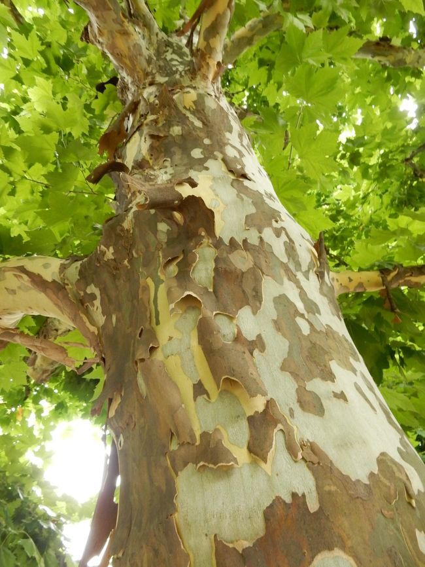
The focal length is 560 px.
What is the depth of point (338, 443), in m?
1.016
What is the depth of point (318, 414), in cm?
104.8
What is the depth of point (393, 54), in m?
2.644
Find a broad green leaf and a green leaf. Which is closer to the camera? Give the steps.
Broad green leaf: pixel (26, 44), depth ≈ 251.1 cm
Green leaf: pixel (316, 86), depth ≈ 179.2 cm
Depths: 179.2 < 251.1
Closer: green leaf
